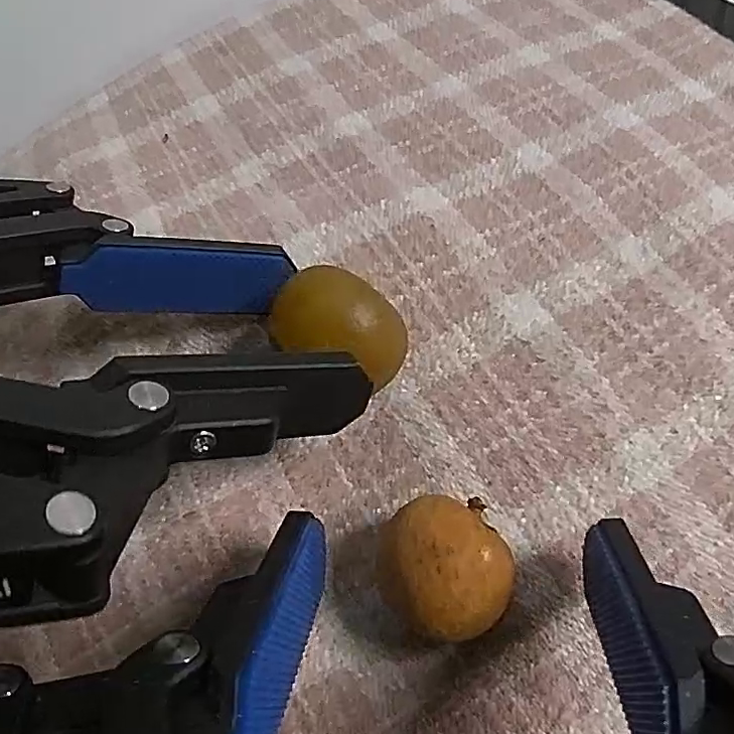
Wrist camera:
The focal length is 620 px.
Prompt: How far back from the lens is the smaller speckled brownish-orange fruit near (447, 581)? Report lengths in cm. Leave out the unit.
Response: 11.0

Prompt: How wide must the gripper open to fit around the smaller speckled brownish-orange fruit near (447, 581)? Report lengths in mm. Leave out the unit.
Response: 25

